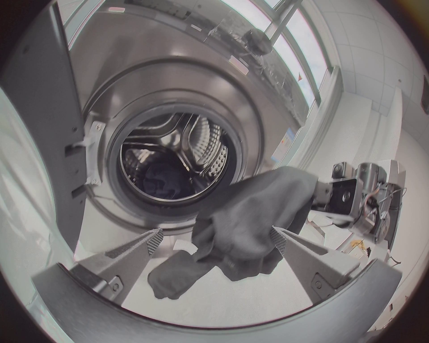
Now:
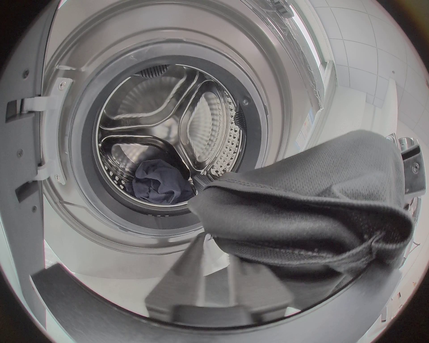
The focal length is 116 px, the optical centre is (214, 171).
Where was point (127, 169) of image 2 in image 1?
[137, 169]
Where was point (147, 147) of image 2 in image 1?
[154, 152]
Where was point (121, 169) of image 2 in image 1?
[132, 169]
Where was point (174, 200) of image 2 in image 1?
[175, 196]
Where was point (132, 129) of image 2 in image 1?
[142, 138]
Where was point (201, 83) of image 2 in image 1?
hidden
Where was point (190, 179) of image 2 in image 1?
[190, 178]
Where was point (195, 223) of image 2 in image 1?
[188, 214]
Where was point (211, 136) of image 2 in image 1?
[209, 146]
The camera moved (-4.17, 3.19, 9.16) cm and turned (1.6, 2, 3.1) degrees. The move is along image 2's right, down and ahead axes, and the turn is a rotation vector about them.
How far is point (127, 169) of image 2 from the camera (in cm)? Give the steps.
Same point in image 1: (137, 169)
Lens distortion: too large to triangulate
Depth by eye ≈ 36.7 cm
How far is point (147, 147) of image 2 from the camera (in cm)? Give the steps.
Same point in image 1: (154, 152)
Lens distortion: too large to triangulate
Depth by eye ≈ 37.3 cm
